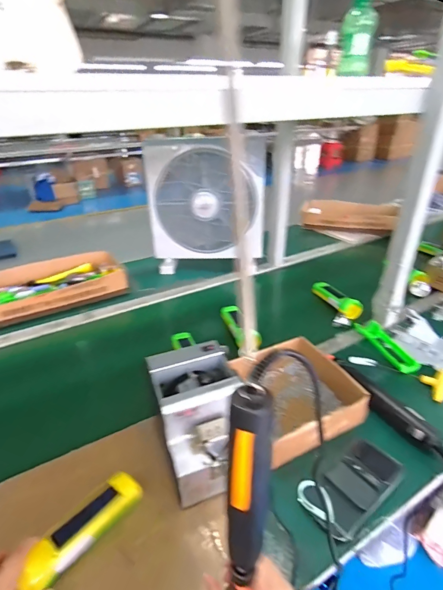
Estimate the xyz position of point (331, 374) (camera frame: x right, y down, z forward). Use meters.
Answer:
(0.206, 0.148, 0.630)

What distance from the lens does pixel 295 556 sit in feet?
1.41

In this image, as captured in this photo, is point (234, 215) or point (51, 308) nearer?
point (51, 308)

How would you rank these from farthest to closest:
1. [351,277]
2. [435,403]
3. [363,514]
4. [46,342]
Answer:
[351,277], [46,342], [435,403], [363,514]

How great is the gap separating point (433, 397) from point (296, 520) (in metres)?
0.36

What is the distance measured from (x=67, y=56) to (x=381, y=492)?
2.276 feet

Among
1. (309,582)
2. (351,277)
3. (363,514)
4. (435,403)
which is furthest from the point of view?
(351,277)

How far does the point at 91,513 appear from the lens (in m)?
0.45

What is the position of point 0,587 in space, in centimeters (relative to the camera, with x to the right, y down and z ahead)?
(-23.0, 30.5, 34.9)

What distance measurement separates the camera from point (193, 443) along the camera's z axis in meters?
0.48

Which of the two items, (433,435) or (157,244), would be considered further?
(157,244)

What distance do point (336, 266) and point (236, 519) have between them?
1000mm

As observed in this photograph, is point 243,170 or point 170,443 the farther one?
point 243,170

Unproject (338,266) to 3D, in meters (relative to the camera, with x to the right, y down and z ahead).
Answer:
(0.410, -0.100, 1.183)

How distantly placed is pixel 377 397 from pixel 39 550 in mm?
549

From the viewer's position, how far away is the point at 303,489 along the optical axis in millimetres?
489

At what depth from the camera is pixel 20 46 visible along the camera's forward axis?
0.35 metres

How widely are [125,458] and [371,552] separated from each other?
35.73 inches

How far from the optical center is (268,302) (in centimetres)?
116.1

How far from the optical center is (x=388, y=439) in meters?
0.56

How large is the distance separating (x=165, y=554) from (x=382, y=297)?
2.283 ft

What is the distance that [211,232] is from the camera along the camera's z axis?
112.6cm

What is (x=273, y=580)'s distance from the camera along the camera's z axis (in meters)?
0.36
